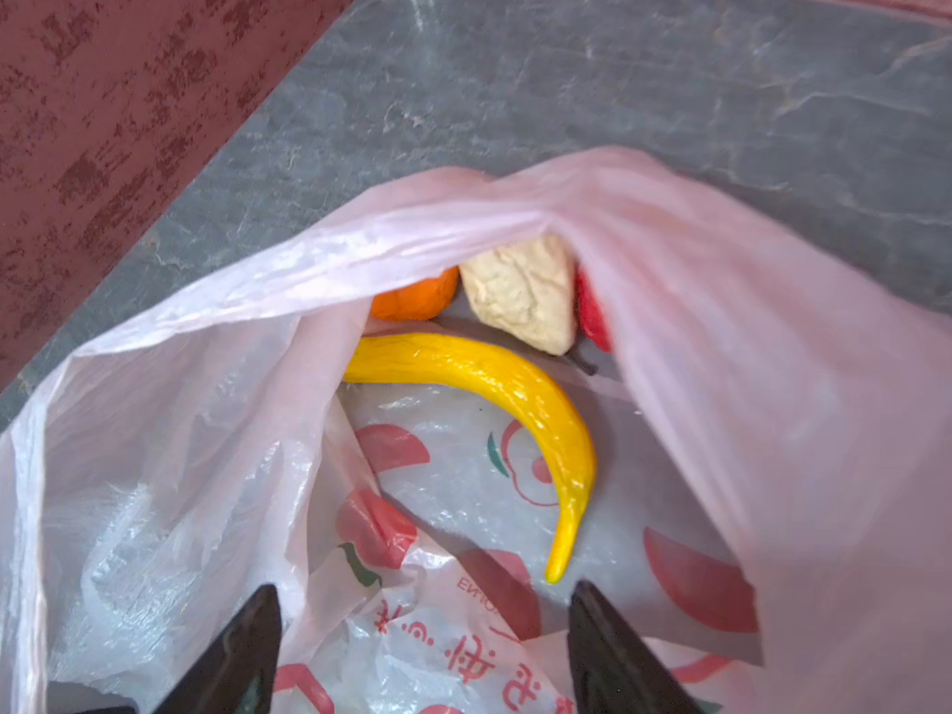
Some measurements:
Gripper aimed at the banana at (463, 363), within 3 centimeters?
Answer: no
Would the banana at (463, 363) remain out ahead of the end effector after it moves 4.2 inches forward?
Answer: yes
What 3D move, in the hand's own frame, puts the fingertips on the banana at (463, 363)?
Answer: right: 2.9 centimeters, then down: 3.3 centimeters, then forward: 16.5 centimeters
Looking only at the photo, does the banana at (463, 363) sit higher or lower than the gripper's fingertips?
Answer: higher
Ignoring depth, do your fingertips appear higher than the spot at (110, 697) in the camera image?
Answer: yes
